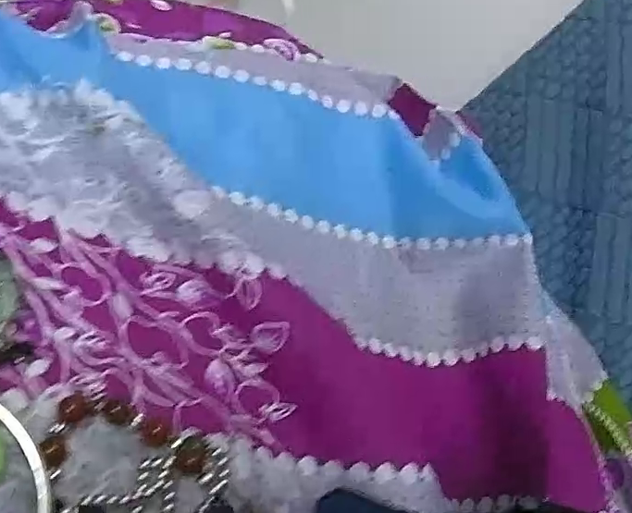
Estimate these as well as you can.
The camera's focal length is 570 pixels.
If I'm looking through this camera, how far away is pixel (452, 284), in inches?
around 10.4 in
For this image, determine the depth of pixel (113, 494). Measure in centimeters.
around 13.1 cm
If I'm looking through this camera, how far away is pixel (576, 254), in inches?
around 13.2 in
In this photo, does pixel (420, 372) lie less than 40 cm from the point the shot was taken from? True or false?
true
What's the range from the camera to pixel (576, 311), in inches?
around 13.1 in
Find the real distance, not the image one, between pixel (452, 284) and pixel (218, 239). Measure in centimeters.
around 12.7 cm
